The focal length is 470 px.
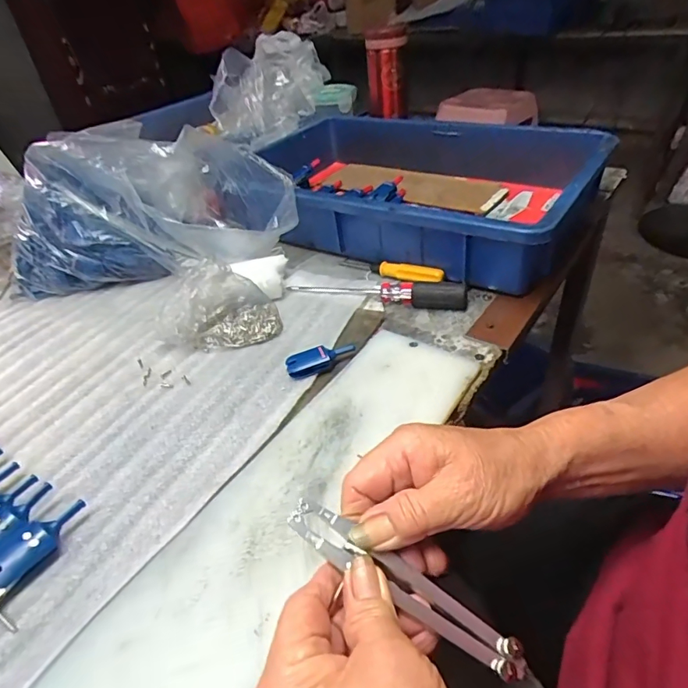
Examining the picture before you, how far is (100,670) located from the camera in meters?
0.22

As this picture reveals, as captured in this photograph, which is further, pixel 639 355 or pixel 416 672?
pixel 639 355

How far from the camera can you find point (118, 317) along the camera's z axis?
48.0 cm

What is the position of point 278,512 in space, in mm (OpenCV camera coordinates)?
(-39, 101, 281)

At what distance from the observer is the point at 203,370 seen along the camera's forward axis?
1.323 ft

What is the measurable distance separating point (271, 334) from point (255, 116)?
0.44 metres

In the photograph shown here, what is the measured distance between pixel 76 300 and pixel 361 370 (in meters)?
0.35

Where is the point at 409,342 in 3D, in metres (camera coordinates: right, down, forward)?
(0.055, -0.002, 0.396)

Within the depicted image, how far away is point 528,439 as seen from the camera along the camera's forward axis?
9.21 inches

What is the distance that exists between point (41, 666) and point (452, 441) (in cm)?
22.6

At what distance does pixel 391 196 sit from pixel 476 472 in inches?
18.51

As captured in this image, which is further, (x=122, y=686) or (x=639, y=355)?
(x=639, y=355)

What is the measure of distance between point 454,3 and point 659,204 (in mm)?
1258

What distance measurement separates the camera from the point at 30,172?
52.4 cm

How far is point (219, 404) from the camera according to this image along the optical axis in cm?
36.5

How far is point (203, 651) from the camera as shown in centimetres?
22.5

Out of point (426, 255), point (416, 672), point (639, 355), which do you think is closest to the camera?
point (416, 672)

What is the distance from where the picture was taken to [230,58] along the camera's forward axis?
754mm

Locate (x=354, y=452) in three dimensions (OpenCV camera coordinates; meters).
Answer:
(0.007, 0.071, 0.307)

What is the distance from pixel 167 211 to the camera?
0.51 m

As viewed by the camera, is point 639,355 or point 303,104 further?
point 639,355

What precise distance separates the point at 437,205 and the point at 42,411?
49.3cm

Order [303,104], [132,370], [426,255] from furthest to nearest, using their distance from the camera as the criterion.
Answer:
[303,104], [426,255], [132,370]
